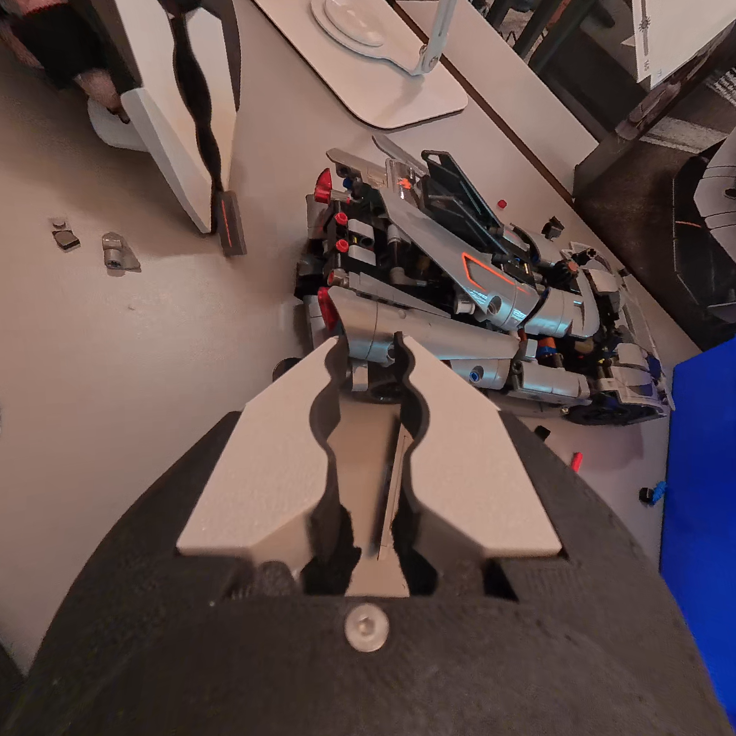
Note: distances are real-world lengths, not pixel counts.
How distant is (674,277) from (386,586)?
0.403 m

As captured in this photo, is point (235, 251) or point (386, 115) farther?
point (386, 115)

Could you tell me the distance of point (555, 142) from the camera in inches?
17.19

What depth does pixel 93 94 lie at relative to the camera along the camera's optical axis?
0.172 m

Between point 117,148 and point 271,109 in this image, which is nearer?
point 117,148

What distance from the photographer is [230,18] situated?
0.653 feet

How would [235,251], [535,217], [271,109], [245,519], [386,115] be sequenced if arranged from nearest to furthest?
[245,519]
[235,251]
[271,109]
[386,115]
[535,217]

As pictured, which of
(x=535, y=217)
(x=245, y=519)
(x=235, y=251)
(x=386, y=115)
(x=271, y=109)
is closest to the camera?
(x=245, y=519)

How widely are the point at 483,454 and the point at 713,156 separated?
1.307 ft

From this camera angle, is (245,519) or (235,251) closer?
(245,519)

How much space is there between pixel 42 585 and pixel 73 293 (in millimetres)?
122

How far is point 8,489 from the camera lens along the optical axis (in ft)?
0.454

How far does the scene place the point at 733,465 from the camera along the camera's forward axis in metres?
0.238

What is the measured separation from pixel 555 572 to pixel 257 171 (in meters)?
0.269

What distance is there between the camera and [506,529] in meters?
0.066

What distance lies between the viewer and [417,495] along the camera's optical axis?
72 mm

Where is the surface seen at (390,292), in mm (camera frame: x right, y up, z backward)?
(10, 33, -162)

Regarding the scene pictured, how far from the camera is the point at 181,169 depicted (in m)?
0.183

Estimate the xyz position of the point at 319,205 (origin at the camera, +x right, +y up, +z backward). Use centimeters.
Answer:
(-2.6, 8.9, -20.2)

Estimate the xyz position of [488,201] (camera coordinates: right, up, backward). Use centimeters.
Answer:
(11.1, 15.2, -33.6)

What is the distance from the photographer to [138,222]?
0.657 feet

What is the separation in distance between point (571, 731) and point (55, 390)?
19.6cm

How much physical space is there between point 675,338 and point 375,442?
0.354 meters
